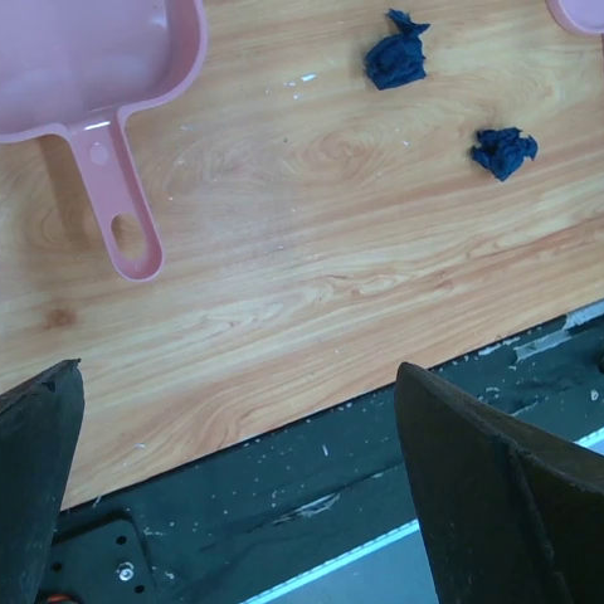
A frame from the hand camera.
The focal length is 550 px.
From the viewpoint of someone looking back toward the camera, is the handle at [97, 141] on their right or left?
Answer: right
To separate the pink plastic dustpan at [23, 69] from the gripper, is it good advice to move the pink plastic dustpan toward the camera image's right?
Answer: no
